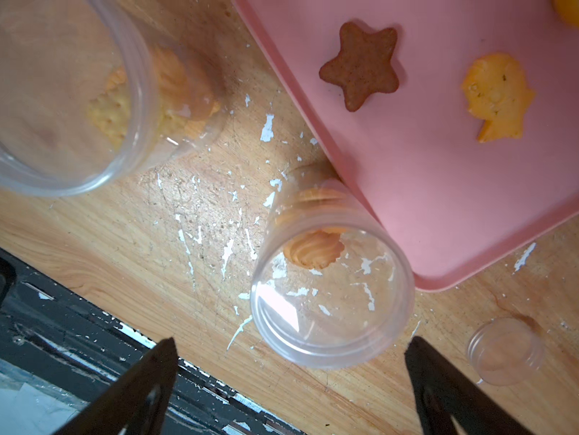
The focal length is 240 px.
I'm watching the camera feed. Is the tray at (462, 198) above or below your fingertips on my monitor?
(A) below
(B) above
B
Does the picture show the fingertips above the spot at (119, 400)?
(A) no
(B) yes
B
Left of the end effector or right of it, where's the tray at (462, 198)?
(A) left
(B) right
B
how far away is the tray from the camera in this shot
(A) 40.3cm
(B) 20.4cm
B
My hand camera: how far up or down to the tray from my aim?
0.6cm up.
